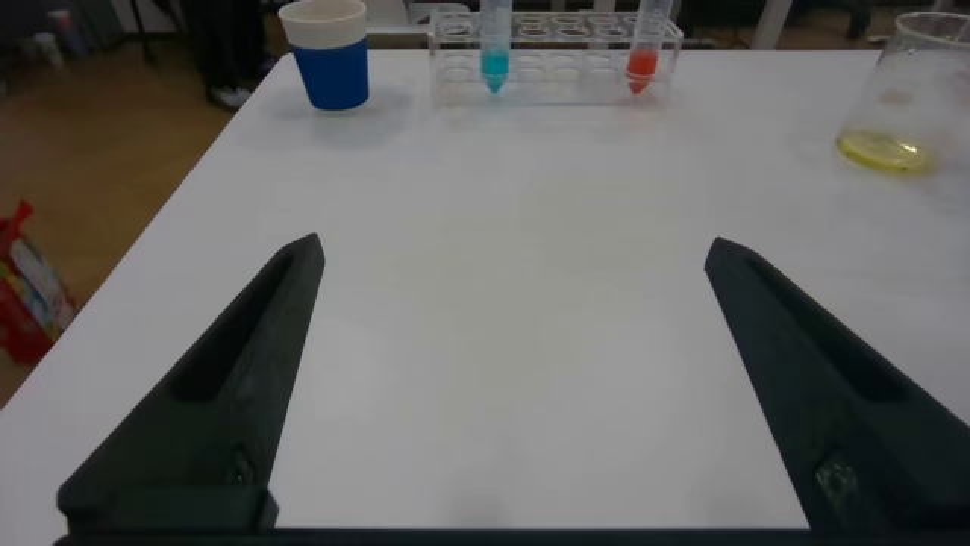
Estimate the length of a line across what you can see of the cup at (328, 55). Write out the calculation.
Actual span ~ 6.4 cm
Edges: (294, 56), (365, 54)
Apparent span = sqrt((365 - 294)**2 + (56 - 54)**2) = 71 px
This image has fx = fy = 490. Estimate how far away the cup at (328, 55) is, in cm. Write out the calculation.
Depth = focal length * actual span / apparent span = 490 * 6.4 / 71 = 44.2 cm
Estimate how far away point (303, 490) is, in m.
0.221
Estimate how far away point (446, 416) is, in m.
0.248
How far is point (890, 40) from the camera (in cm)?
37.9
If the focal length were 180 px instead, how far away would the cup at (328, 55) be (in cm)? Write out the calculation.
Depth = focal length * actual span / apparent span = 180 * 6.4 / 71 = 16.2 cm
